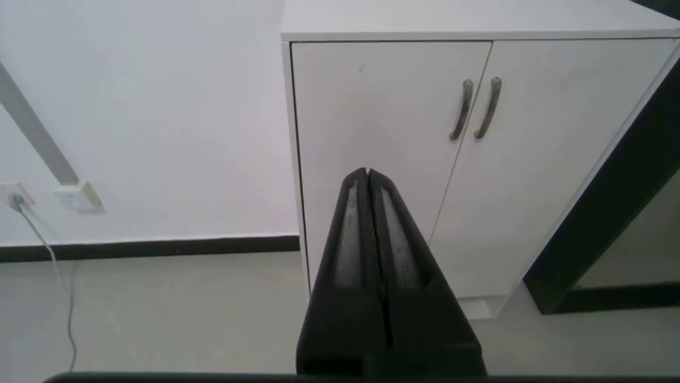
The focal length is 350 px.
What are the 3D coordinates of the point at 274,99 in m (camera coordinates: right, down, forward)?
(-0.127, -0.189, 0.688)

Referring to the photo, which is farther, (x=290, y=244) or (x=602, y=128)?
(x=290, y=244)

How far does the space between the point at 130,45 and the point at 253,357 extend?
698mm

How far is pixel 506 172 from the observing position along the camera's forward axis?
52.6cm

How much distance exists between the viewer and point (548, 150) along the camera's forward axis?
0.50 metres

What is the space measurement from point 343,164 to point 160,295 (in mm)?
716

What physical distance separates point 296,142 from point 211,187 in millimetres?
471

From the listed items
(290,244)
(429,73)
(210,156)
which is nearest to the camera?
(429,73)

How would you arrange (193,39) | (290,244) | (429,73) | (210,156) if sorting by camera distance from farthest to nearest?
(290,244) > (210,156) > (193,39) > (429,73)

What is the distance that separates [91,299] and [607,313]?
4.493 ft

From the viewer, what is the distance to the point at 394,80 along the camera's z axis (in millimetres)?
402

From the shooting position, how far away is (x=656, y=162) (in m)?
0.56

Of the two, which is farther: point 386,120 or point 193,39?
point 193,39

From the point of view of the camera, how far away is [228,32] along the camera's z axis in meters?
0.60

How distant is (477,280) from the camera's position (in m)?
0.75

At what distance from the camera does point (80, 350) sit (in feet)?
2.71

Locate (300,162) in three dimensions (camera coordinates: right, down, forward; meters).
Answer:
(-0.052, -0.044, 0.467)

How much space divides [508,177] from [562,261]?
0.40m

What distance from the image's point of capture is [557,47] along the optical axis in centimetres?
39.6

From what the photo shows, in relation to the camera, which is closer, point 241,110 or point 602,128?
point 602,128

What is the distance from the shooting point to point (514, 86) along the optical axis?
0.43 metres

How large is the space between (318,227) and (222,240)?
497 millimetres

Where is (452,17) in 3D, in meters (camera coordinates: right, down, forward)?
(0.130, -0.204, 0.398)
